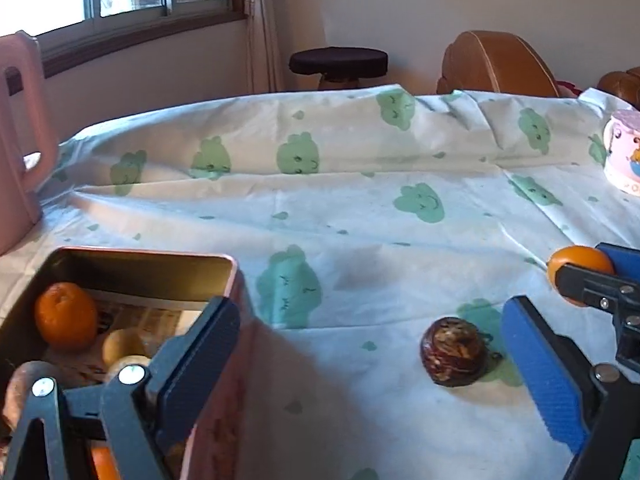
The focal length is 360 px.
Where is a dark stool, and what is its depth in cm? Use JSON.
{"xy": [339, 64], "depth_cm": 190.1}
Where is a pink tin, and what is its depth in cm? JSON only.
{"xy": [147, 259], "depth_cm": 18.2}
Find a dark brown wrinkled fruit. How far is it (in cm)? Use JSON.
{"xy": [453, 352], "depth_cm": 16.5}
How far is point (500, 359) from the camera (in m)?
0.180
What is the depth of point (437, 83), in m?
2.252
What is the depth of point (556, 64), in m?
2.190
